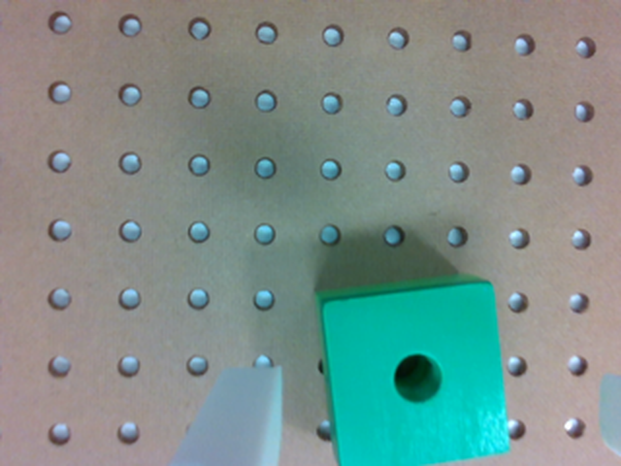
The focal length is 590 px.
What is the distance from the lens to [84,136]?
222 millimetres

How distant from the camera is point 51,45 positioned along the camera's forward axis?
0.723 feet

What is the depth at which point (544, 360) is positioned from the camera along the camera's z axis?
0.241 meters

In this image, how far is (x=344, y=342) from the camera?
0.202 m

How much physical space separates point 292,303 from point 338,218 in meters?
0.038

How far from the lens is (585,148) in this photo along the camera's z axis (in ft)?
0.787

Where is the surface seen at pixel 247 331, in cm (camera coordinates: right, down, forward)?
(-2.5, 3.8, 22.9)

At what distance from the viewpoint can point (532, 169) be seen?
238 mm

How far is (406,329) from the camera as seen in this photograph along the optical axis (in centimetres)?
20.3

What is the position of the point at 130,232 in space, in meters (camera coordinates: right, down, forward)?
(-0.069, 0.000, 0.226)

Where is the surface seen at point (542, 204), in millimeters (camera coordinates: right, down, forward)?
(92, -11, 239)

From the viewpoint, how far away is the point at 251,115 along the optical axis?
227mm

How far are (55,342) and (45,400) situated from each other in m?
0.022

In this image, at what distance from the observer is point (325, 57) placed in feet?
0.751

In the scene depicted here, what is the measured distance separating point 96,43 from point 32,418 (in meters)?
0.141

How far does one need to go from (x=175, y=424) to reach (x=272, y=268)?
0.069 metres

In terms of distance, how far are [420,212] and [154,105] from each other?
0.360 ft
